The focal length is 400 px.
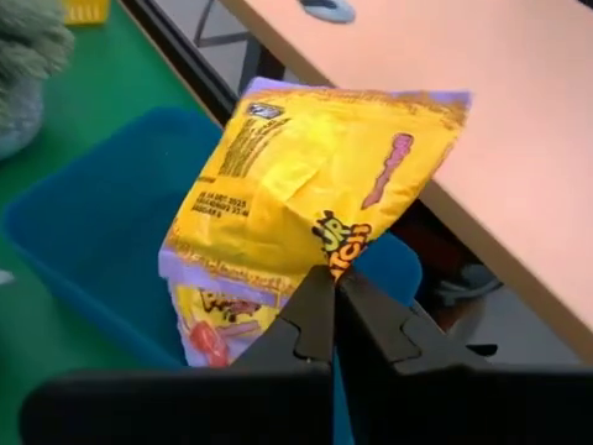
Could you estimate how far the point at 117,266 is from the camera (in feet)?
0.786

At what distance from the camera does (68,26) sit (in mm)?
372

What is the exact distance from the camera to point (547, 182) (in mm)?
408

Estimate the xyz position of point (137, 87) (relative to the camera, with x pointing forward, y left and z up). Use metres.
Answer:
(0.346, 0.140, 0.119)

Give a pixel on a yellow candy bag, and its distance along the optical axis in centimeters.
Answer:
[314,186], 11.0 centimeters

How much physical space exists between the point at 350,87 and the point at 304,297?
35.6 centimetres

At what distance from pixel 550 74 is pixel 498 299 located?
2.124 feet

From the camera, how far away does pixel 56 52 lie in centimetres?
22.0

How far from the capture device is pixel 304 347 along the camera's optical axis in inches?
2.48

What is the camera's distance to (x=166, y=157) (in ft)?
0.880

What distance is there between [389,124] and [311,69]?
1.059ft

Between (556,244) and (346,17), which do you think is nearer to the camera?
(556,244)

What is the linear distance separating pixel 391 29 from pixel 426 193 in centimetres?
26.3

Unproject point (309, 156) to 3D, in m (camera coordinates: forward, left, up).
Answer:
(0.115, -0.004, 0.019)

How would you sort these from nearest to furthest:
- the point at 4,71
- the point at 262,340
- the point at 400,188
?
the point at 262,340 → the point at 400,188 → the point at 4,71

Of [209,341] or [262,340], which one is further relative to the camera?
[209,341]

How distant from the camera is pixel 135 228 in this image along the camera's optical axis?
25.9cm

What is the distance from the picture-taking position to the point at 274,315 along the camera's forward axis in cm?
11.4
